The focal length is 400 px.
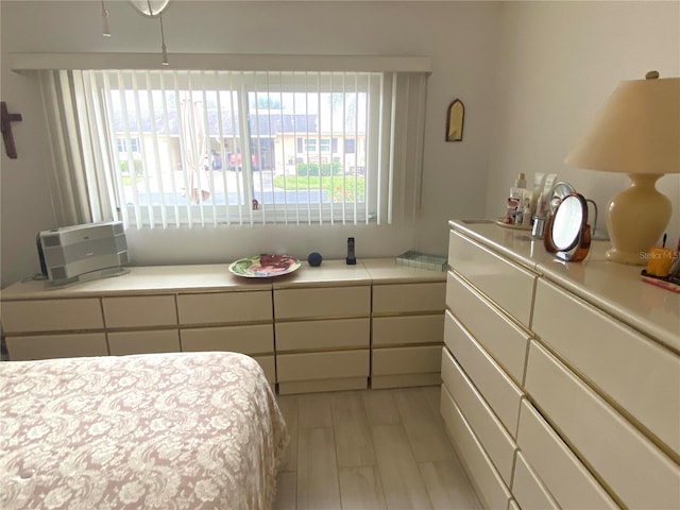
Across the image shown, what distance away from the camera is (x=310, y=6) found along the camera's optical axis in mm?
2242

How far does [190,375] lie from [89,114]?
1696 mm

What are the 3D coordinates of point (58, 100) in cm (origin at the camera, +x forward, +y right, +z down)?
(219, -153, -84)

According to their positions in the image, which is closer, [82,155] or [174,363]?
[174,363]

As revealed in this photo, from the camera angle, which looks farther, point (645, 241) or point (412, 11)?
point (412, 11)

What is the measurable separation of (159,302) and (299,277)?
755mm

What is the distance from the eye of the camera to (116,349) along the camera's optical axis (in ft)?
7.28

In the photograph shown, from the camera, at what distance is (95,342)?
2.20 meters

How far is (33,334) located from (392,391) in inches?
79.7

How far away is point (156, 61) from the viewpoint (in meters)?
2.13

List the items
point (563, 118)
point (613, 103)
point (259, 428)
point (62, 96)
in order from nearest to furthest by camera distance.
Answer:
point (613, 103) < point (259, 428) < point (563, 118) < point (62, 96)

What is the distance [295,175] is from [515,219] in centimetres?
130

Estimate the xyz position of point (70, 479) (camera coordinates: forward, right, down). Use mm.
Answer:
(1003, -672, 561)

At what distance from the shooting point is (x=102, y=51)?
7.25ft

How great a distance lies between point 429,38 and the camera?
234 cm

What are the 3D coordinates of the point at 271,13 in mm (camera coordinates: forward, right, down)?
(2234, -381, -1344)

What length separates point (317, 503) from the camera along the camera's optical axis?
1.70 meters

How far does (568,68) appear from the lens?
5.95ft

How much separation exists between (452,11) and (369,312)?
180 centimetres

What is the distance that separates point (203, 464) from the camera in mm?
1048

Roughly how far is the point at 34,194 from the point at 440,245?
8.23 feet

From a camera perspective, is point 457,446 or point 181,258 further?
point 181,258

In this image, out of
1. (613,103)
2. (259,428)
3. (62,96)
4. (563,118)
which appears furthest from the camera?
(62,96)
